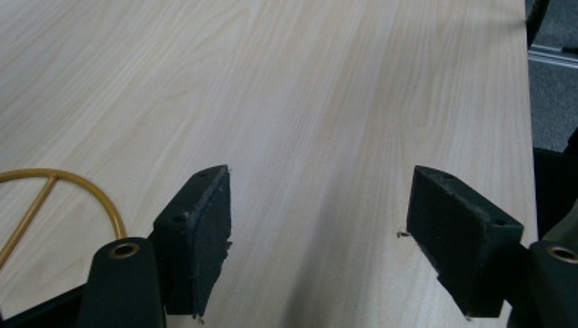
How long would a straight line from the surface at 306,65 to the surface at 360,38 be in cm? roughly 5.5 cm
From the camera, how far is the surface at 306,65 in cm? roughly 25.1 cm
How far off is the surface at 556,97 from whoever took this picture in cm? roughly 107.7 cm
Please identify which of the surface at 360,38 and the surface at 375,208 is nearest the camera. the surface at 375,208
